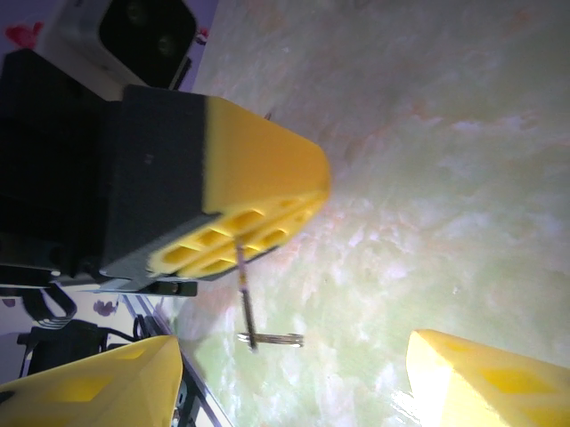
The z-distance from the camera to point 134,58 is 139 millimeters.
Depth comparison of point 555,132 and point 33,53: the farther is point 555,132.
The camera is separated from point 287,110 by 342 millimeters.
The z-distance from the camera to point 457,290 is 171 millimeters.
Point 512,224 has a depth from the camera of 157 millimeters.
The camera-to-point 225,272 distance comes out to 140 millimeters.
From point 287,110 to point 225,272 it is 239 millimeters.
